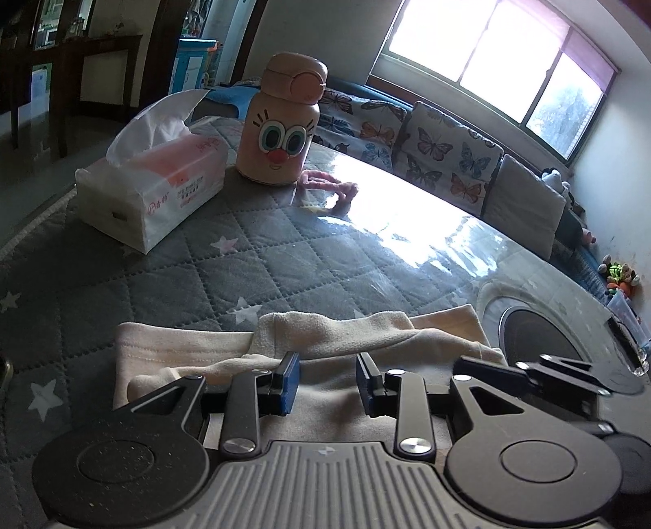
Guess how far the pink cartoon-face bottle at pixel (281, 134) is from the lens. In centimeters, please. ~27.3 centimeters.
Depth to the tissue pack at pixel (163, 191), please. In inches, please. ~7.1 inches.
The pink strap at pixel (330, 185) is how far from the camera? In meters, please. ~0.331 meters.
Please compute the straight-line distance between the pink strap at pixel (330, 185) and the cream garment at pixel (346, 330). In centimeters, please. ~20.6 centimeters.
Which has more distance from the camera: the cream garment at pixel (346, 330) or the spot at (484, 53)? The spot at (484, 53).
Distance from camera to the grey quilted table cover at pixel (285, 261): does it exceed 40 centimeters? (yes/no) No.
